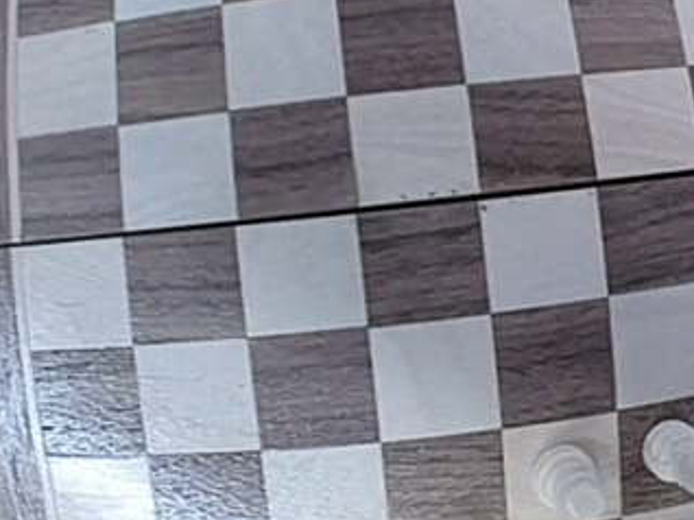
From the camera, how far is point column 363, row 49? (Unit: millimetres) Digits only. 184
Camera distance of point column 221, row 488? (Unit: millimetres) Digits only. 187
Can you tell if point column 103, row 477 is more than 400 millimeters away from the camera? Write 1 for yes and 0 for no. 0
